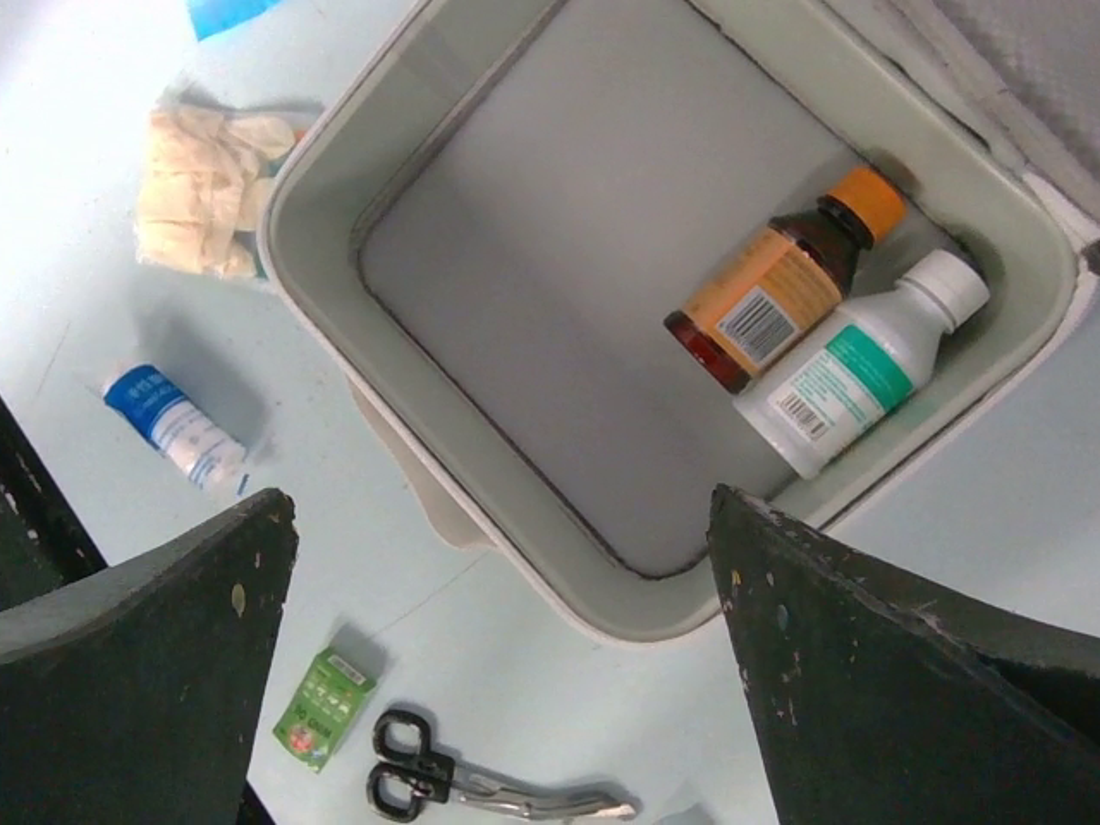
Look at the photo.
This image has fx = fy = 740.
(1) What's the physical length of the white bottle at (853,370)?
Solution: 0.100 m
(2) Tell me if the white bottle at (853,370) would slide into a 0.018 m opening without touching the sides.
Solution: No
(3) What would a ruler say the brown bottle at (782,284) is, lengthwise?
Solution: 0.101 m
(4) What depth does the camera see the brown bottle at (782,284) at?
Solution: 0.291 m
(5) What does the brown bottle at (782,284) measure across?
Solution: 0.040 m
